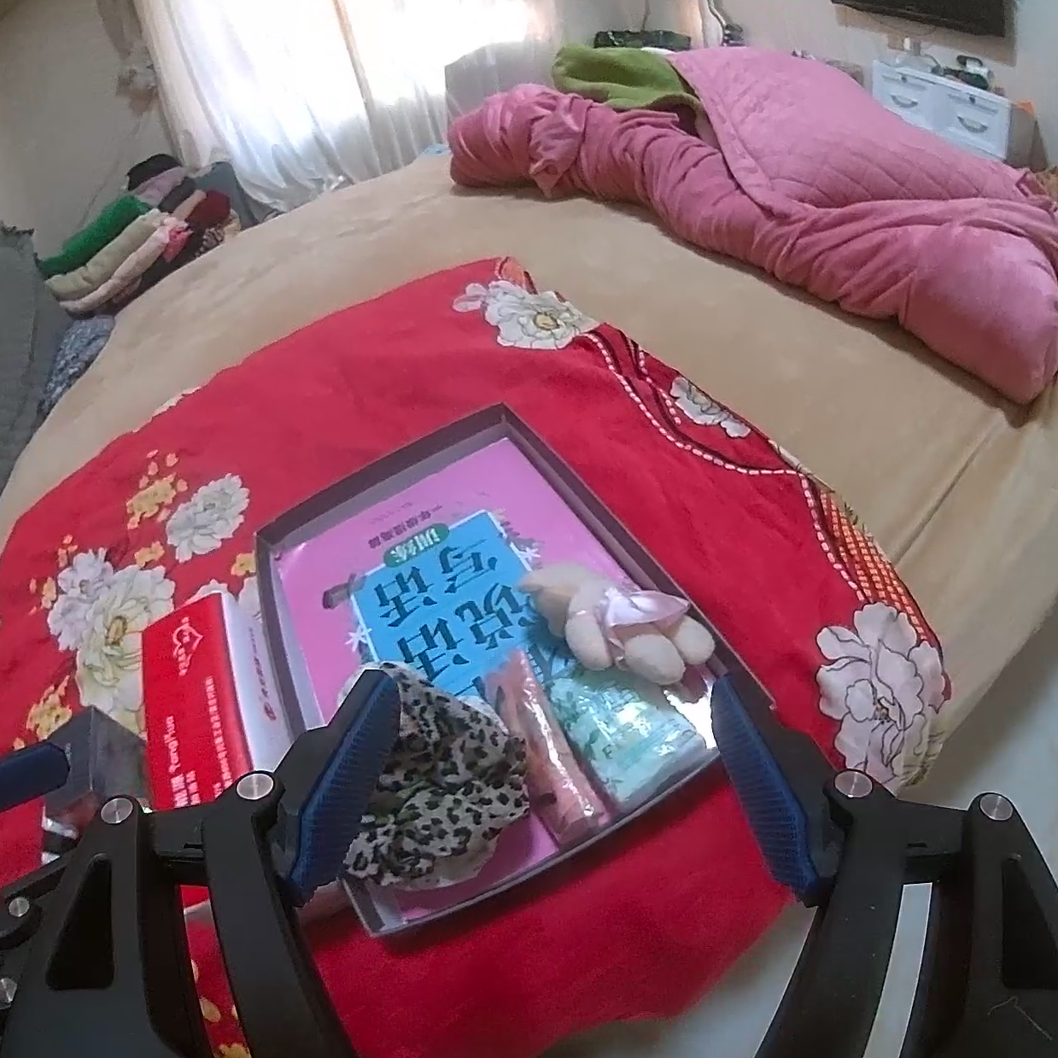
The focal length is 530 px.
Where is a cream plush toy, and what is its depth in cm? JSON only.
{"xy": [644, 631], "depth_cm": 24.0}
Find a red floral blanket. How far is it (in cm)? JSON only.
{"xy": [624, 932], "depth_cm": 20.1}
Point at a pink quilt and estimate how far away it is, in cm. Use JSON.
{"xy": [857, 207], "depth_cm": 43.2}
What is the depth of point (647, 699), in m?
0.241
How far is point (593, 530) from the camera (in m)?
0.346
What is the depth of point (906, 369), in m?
0.413
